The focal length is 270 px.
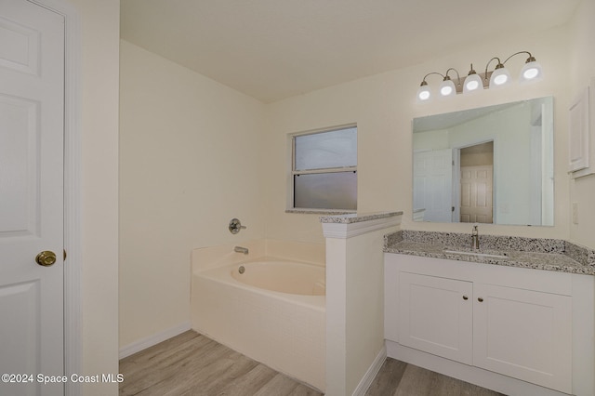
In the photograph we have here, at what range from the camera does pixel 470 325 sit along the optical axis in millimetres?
1756

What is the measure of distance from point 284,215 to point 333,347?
1.82 m

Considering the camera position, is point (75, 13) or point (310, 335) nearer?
point (75, 13)

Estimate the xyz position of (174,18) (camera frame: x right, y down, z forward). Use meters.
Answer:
(-0.81, -1.19, 1.81)

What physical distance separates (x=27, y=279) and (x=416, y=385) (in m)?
2.17

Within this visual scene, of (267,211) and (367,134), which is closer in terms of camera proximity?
(367,134)

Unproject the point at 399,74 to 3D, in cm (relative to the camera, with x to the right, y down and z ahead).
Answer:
(91, -110, 246)

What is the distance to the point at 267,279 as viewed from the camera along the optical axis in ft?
9.62

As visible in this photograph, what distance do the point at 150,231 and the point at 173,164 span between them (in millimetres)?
609

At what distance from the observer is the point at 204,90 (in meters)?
2.66

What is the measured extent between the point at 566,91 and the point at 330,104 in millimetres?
1803

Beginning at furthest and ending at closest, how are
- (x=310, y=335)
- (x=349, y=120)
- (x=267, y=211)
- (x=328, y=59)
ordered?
(x=267, y=211) → (x=349, y=120) → (x=328, y=59) → (x=310, y=335)

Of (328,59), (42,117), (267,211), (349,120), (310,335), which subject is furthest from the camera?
(267,211)

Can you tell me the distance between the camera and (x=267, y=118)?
3.36 metres

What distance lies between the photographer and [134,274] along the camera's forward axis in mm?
2145

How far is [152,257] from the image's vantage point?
2260mm

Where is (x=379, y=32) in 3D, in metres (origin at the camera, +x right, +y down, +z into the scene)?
(0.58, -1.17, 1.93)

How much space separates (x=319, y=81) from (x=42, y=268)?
98.4 inches

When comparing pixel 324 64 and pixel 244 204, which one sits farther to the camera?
pixel 244 204

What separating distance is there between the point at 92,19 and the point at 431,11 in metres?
1.89

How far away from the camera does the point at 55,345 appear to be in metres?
1.22

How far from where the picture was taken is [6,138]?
1114 millimetres

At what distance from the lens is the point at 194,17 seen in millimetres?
1797
